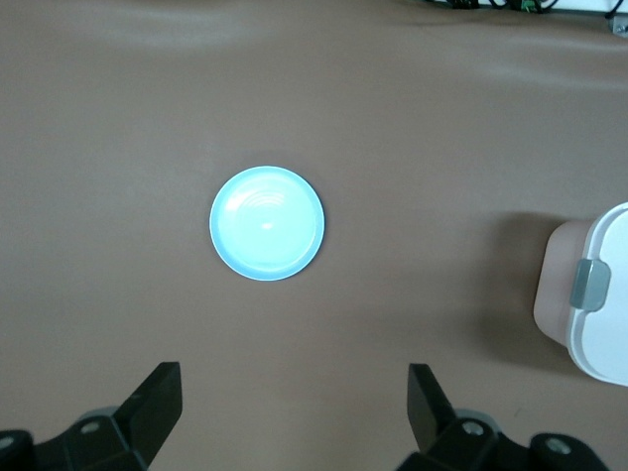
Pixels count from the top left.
**How far back from the lens is the point at (x=16, y=214)? Reply in plain English.**
The depth is 64.7 cm.

**Depth of the point at (x=447, y=379) from the viewer? Reply in plain English.**
Estimated at 64.1 cm.

**The point at (x=346, y=201) — depth? Reply in plain English.**
Approximately 63.8 cm.

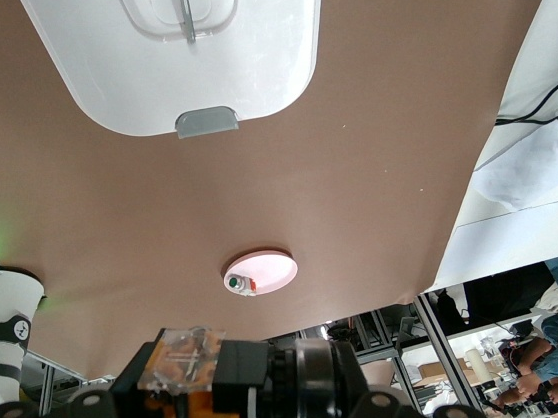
**How far back from the lens is the point at (x=475, y=309)? Reply in plain English.**
The depth is 207.0 cm.

**Depth of the point at (x=27, y=178) from the viewer? Reply in plain English.**
Estimated at 59.9 cm.

**The point at (x=340, y=406) — depth? Reply in plain English.**
Approximately 12.2 cm.

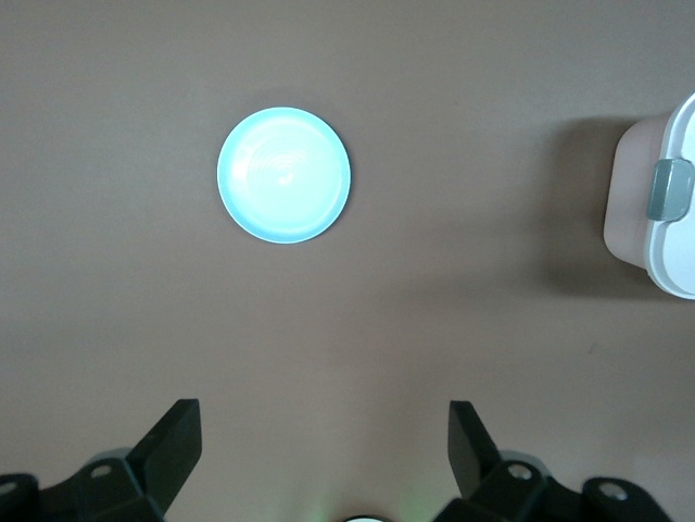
**How far back from the lens is the point at (x=597, y=207)? Reply in plain English.**
The depth is 60.2 cm.

**Depth of the point at (x=577, y=121) from the viewer? Reply in plain English.**
Estimated at 58.1 cm.

**The point at (x=445, y=71) — depth? Reply in plain English.**
Approximately 57.1 cm.

